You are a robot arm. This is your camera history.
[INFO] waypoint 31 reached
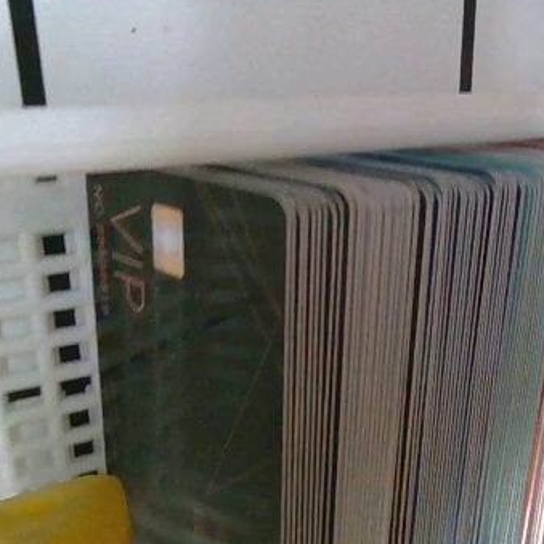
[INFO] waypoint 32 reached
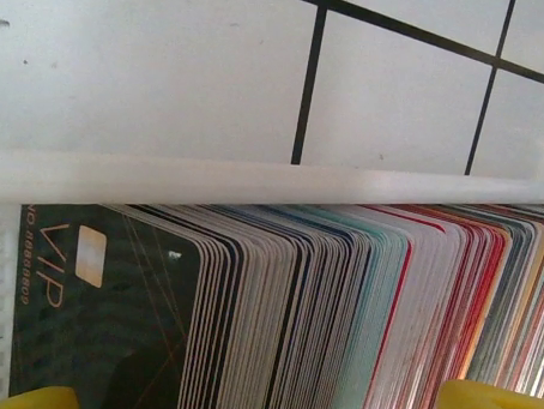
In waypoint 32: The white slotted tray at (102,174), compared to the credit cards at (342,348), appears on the left side in the image.
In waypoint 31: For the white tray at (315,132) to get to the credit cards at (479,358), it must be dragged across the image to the right.
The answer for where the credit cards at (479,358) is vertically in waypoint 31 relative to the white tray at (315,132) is down.
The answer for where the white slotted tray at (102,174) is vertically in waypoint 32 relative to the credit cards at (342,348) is up.
